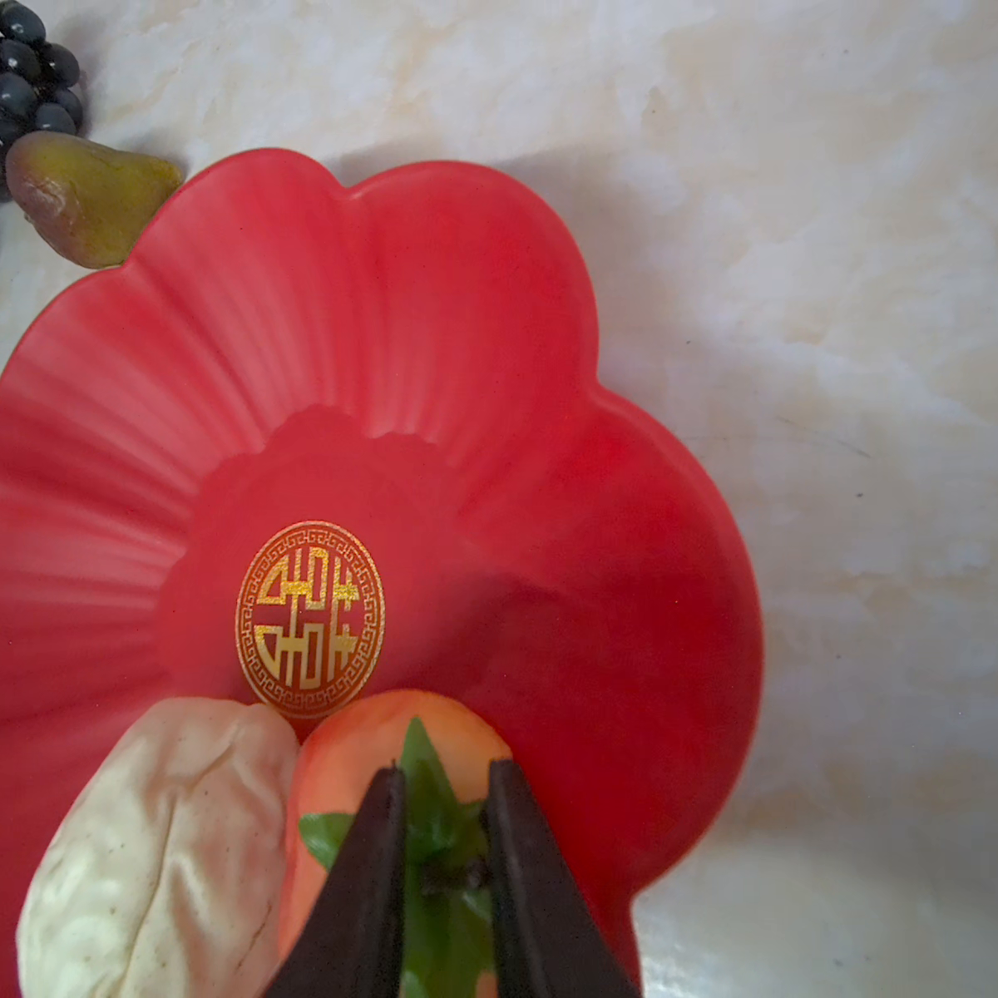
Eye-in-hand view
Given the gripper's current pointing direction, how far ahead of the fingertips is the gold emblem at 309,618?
8.6 centimetres.

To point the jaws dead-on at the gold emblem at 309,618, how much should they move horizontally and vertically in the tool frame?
Left 4.7 centimetres, then down 3.5 centimetres.

